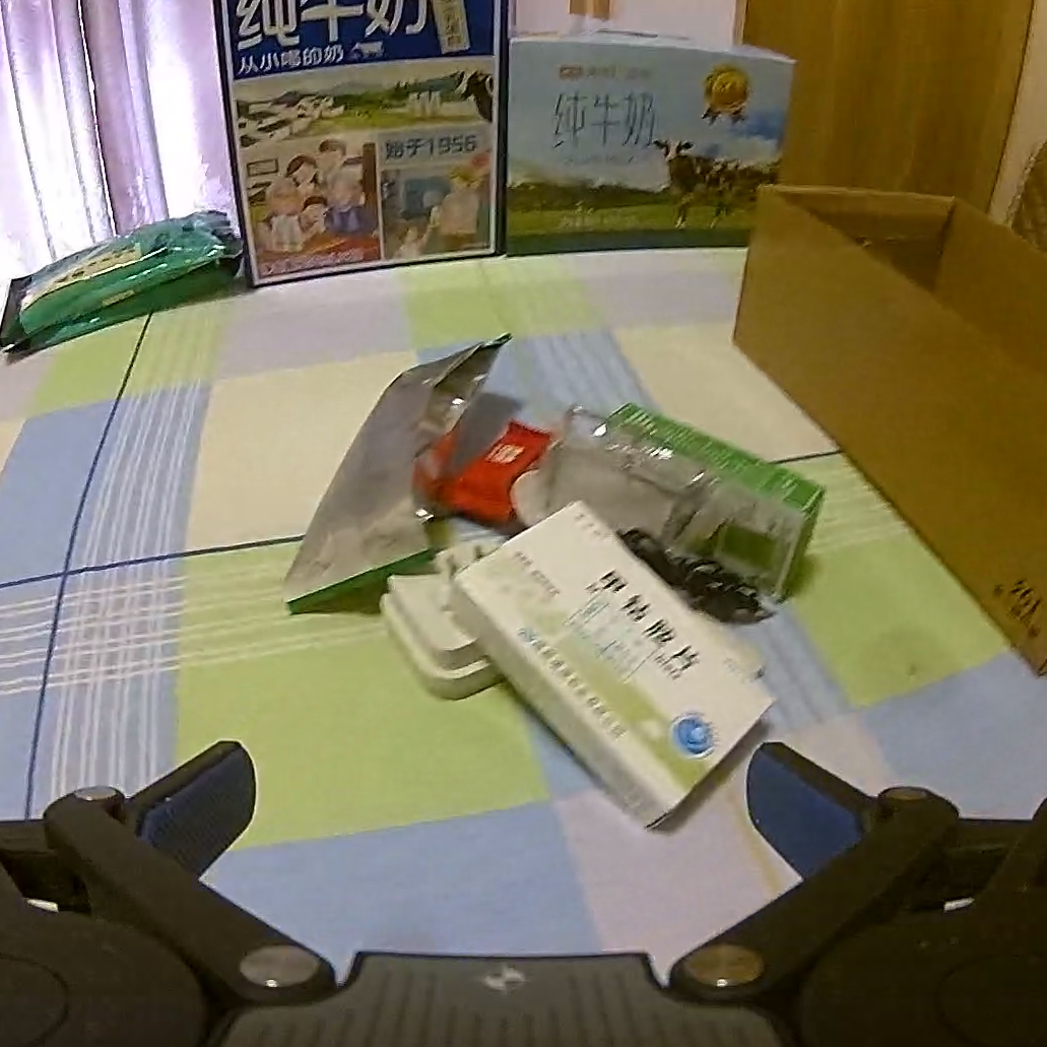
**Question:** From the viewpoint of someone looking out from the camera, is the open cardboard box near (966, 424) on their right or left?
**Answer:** Right

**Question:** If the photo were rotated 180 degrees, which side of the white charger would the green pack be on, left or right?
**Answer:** Right

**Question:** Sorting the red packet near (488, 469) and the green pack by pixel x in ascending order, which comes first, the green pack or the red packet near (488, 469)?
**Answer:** The green pack

